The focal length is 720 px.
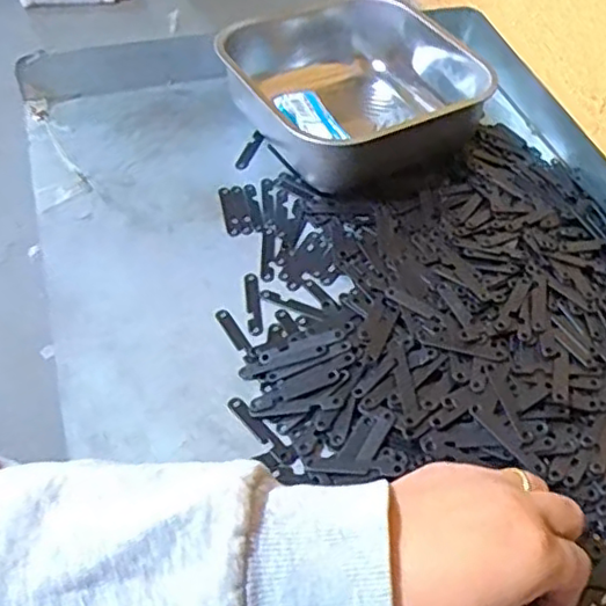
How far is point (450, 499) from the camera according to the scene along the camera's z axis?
0.293 metres

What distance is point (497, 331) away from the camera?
16.67 inches

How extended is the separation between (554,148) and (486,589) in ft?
1.325

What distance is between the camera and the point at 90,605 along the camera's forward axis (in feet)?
0.901

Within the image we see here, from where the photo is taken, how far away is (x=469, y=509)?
0.947 feet

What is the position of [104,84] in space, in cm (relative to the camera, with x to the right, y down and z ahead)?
(-15.9, -17.7, 60.2)

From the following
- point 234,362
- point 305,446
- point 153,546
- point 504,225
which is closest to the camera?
point 153,546

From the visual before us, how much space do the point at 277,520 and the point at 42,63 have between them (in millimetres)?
445

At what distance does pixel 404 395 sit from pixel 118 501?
0.171m

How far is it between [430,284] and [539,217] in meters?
0.107

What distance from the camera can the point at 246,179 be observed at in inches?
21.57

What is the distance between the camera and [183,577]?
0.272 m

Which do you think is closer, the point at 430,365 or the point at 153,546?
the point at 153,546

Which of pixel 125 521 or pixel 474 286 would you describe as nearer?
pixel 125 521

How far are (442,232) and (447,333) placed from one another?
0.092m

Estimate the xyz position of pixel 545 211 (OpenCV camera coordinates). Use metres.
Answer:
(0.172, -0.065, 0.503)

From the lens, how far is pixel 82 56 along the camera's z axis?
0.595 metres

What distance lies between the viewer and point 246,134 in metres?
0.579

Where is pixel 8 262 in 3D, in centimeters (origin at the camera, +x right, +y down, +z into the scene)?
(-64.1, -8.9, 165.4)

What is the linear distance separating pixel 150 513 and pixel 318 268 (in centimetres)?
23.5

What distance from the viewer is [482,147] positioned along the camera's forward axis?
1.885ft

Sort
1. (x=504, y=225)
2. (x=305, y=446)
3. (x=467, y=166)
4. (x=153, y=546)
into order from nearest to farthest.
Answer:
(x=153, y=546) < (x=305, y=446) < (x=504, y=225) < (x=467, y=166)

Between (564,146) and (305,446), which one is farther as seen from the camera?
(564,146)
